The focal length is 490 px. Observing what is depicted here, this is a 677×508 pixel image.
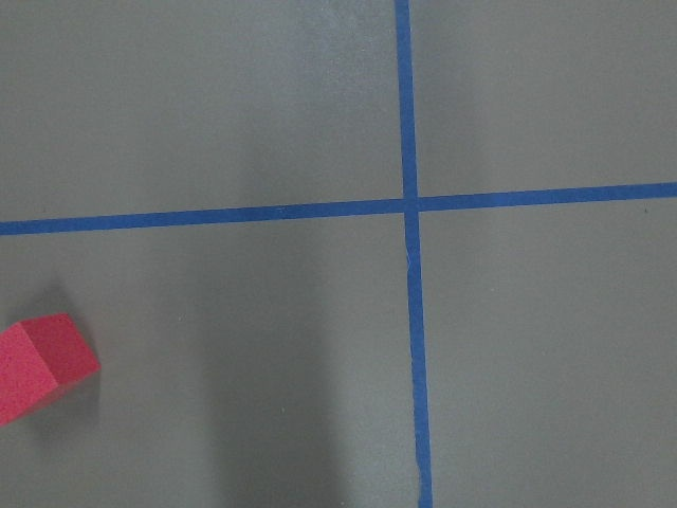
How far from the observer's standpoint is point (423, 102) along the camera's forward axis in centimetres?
34.9

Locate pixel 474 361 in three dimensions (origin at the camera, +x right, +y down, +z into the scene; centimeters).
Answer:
(9.7, 7.8, 34.8)

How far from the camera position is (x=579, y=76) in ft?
1.129

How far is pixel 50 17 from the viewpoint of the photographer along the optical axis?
14.18 inches

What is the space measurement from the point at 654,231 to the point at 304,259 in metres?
0.248

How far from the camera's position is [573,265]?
34.5 cm

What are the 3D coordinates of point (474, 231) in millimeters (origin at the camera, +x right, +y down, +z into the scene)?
(97, -15, 348)

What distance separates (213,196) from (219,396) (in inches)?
5.74

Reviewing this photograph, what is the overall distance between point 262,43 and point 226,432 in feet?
0.930

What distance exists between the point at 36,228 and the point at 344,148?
0.770 feet

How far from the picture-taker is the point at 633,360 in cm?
34.3

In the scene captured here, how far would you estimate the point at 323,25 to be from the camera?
352 millimetres

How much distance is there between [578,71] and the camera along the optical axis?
34.4 centimetres

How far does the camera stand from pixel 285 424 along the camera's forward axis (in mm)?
353

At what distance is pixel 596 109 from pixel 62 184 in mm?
389

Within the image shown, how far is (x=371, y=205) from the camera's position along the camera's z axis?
1.150ft

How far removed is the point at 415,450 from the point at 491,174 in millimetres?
205

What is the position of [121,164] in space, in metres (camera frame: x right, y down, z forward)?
(-0.160, -0.064, 0.358)
